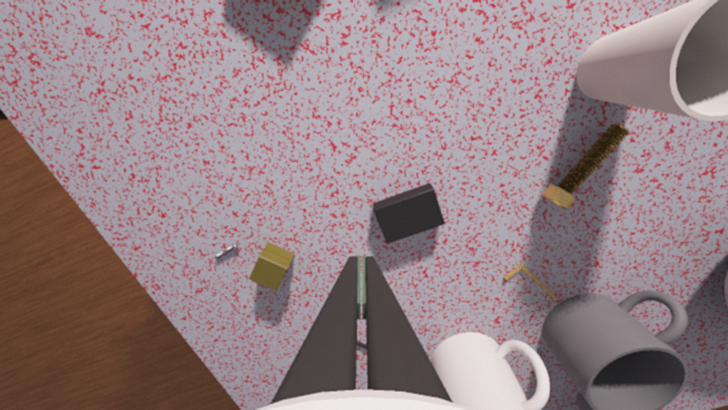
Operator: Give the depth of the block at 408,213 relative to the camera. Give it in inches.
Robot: About 10.9 in
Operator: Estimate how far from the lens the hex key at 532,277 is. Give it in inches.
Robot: About 12.6 in
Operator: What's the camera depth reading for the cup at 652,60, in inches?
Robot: About 7.0 in
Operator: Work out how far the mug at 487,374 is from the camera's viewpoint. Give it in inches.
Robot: About 11.7 in
